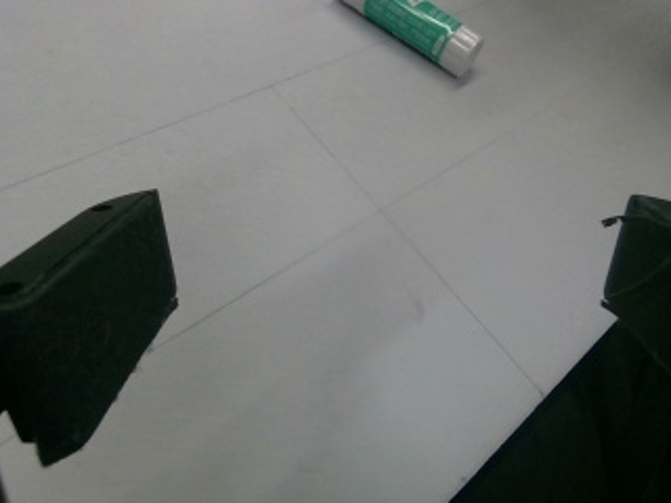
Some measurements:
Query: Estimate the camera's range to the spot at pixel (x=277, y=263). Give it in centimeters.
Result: 19.5 centimeters
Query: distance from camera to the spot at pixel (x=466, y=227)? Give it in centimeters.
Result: 22.0 centimeters
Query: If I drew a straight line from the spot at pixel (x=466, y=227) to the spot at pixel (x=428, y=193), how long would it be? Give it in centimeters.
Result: 2.5 centimeters
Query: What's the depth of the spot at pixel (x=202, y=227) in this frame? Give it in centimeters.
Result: 19.7 centimeters
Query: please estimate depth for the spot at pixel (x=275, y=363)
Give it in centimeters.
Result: 17.5 centimeters
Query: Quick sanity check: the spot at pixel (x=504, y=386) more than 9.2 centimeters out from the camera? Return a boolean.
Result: true
